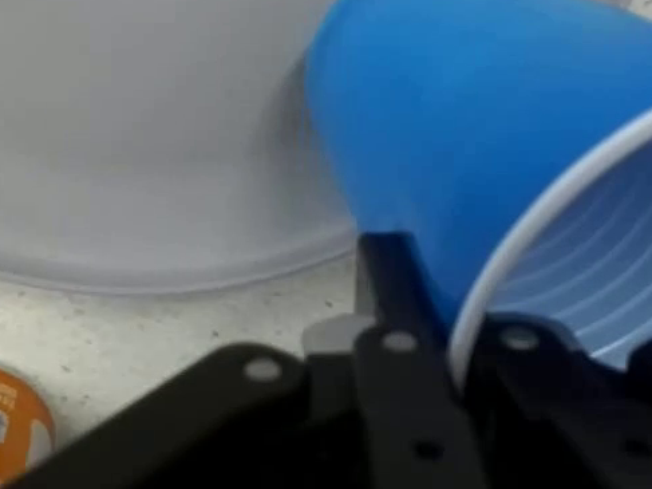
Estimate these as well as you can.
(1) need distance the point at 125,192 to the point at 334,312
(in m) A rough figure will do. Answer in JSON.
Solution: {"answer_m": 0.08}
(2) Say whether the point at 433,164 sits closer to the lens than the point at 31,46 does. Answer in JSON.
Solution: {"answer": true}
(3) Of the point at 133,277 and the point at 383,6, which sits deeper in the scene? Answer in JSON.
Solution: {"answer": "point at 133,277"}
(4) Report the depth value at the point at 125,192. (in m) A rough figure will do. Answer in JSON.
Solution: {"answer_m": 0.28}
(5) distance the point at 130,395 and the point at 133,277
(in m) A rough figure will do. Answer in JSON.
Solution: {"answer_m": 0.06}
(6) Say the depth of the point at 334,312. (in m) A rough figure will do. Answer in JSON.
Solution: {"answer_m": 0.31}
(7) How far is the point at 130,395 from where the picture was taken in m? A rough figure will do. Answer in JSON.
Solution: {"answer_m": 0.32}
